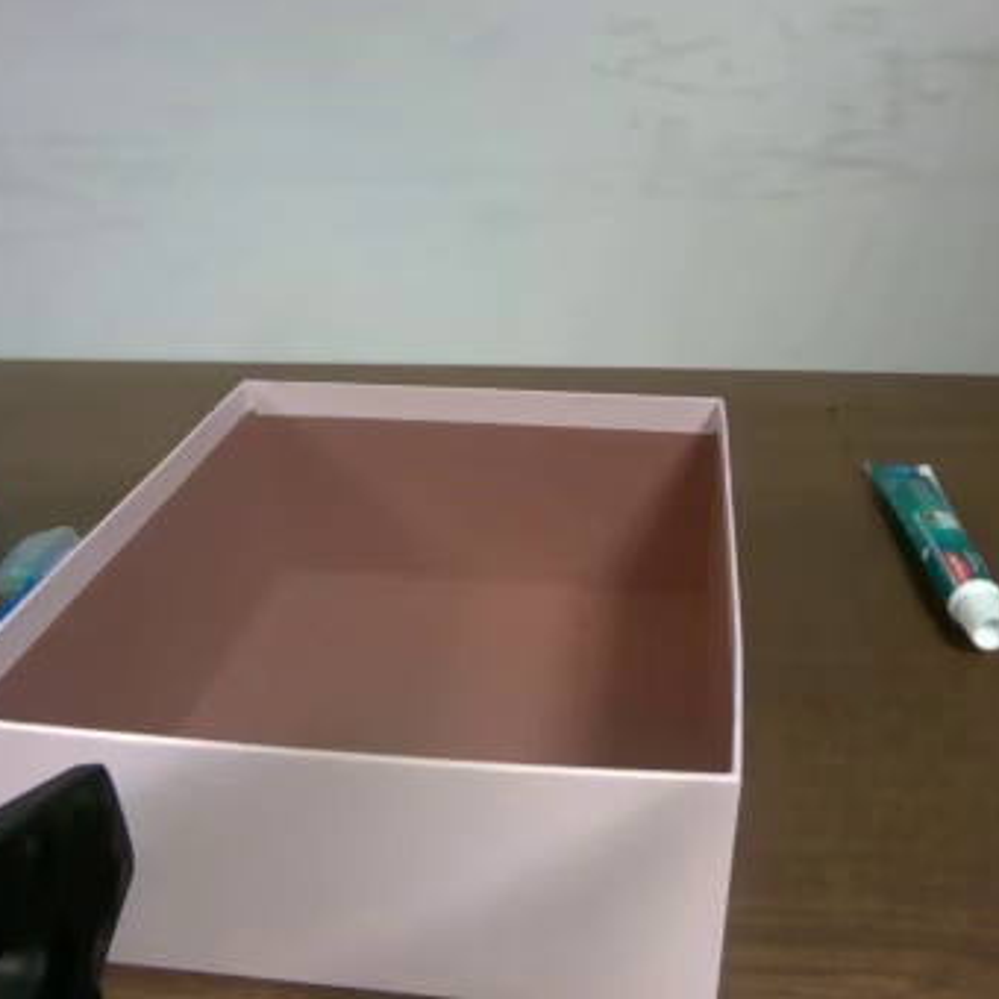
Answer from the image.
Would the toothpaste tube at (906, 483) be left of centre in a horizontally flipped copy of this image?
[A] yes
[B] no
[A] yes
To make more packing room between the gripper and the toothpaste tube, which direction should the toothpaste tube be pushed, as seen from the camera, right or left?
[A] left
[B] right
[B] right
